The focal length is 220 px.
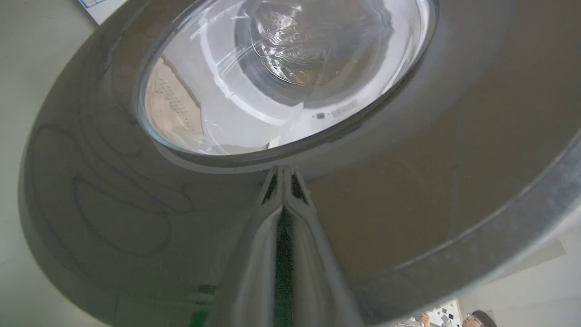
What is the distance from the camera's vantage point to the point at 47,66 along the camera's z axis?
399mm

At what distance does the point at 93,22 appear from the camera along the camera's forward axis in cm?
46.6

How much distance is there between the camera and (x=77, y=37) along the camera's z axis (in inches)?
17.55

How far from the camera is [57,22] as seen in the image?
1.352 ft

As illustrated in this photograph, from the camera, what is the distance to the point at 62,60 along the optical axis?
1.401 ft
